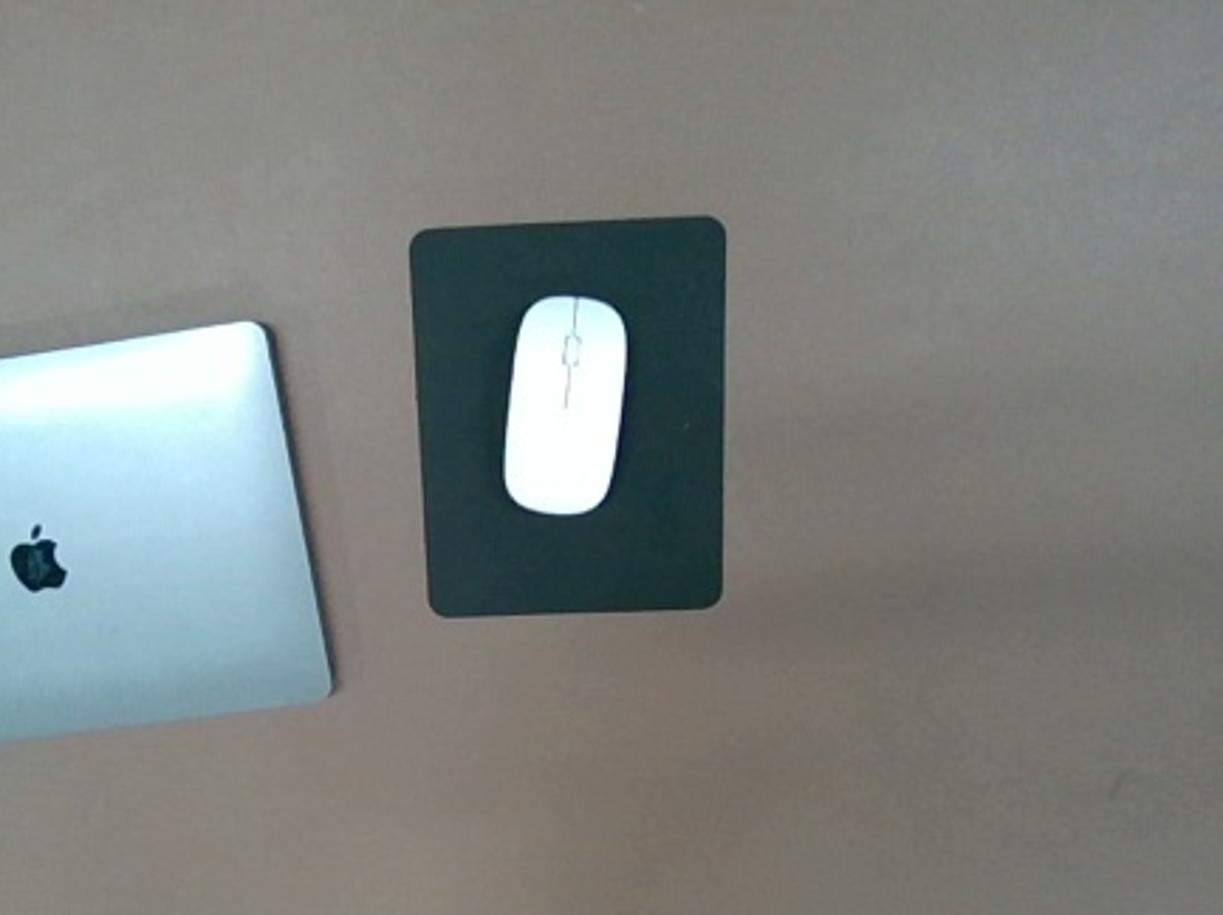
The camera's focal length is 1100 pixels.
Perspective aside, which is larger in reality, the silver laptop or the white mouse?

The silver laptop

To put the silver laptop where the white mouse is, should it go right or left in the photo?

Right

